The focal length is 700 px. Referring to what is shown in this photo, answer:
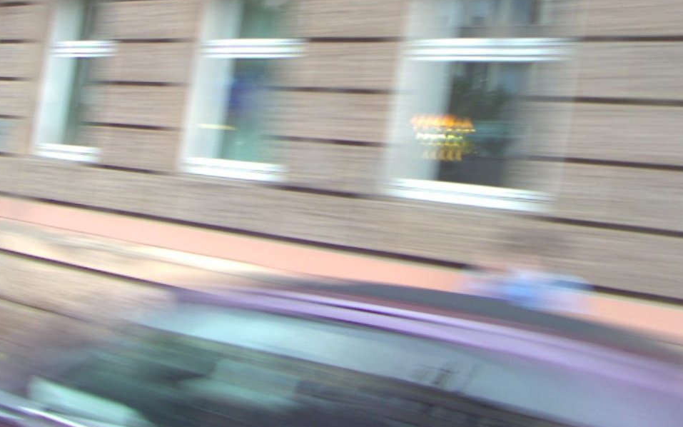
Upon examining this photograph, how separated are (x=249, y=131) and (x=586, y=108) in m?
3.07

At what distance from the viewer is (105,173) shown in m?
6.60

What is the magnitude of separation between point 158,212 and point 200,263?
68 cm

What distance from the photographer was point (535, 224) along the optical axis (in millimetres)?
5036

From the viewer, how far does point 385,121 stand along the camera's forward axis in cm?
554

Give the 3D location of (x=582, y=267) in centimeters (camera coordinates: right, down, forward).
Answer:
(157, 35, 487)

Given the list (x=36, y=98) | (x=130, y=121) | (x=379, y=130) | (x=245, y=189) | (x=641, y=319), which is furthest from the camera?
(x=36, y=98)

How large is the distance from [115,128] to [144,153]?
50cm

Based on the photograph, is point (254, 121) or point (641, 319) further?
point (254, 121)

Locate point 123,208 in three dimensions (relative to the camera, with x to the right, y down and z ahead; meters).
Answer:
(-2.07, -0.05, 6.48)

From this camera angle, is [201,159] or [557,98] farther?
[201,159]

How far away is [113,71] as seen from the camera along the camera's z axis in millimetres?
6693

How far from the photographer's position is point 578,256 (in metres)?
4.86

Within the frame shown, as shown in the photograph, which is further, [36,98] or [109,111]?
[36,98]

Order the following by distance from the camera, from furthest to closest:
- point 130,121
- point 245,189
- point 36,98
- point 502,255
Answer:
point 36,98, point 130,121, point 245,189, point 502,255

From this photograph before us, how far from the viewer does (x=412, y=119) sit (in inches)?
231

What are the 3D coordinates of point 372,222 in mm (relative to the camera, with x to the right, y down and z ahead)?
(219, 67, 5493)

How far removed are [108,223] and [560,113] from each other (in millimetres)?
4060

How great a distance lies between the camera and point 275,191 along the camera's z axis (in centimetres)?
591

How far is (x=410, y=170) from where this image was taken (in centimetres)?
586

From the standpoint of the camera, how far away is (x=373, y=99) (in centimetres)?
559

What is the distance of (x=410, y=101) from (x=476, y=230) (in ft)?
4.27

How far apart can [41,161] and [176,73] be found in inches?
74.5
